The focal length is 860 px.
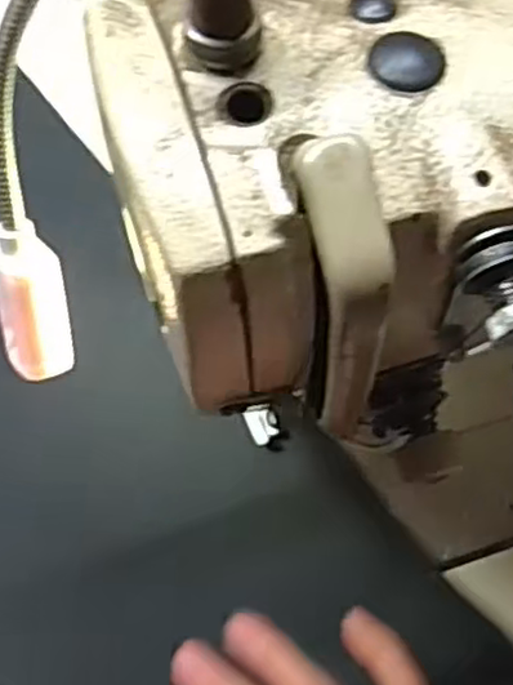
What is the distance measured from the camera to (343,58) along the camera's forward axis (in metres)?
0.179

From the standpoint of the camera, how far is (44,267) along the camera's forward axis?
9.39 inches

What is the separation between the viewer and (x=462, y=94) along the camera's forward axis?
6.91 inches

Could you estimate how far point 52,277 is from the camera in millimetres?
240

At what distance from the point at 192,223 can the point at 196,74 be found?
34 mm

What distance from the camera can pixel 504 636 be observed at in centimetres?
35.9

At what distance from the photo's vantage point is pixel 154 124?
0.172 metres

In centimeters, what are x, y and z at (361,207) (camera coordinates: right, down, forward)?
(1.8, -2.3, 14.3)

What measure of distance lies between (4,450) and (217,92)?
250 mm

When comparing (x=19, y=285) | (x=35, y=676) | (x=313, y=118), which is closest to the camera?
(x=313, y=118)

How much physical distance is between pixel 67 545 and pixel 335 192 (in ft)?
0.875

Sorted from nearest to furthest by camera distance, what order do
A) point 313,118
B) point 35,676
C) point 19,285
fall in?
point 313,118 < point 19,285 < point 35,676

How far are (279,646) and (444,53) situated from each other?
0.253 meters

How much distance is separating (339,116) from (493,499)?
0.257 m

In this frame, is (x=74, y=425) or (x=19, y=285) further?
(x=74, y=425)

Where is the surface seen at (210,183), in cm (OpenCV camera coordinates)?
(-0.9, -3.1, 16.9)

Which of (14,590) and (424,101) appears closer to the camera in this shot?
(424,101)

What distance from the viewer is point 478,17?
183 millimetres

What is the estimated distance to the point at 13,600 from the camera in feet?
1.188

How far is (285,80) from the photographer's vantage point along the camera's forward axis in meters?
0.176

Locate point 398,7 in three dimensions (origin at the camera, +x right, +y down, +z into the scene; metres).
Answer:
(0.032, -0.074, 0.186)

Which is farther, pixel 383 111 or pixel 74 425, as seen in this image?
pixel 74 425

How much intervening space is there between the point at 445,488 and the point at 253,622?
4.04 inches
